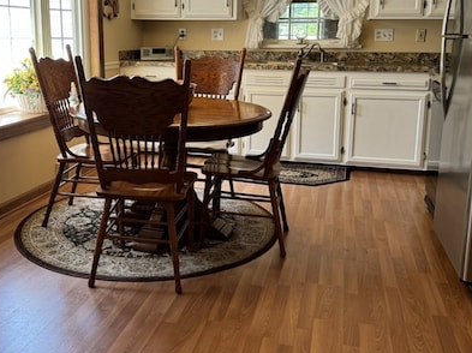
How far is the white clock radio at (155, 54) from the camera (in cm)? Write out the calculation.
Edges: (140, 54), (174, 54)
Physical span ≈ 34.3 cm
Span in the image = 174 − 140 = 34 px
Focal length ≈ 530 px
Depth = focal length × physical span / span in the image = 530 × 34.3 / 34 = 534.7 cm
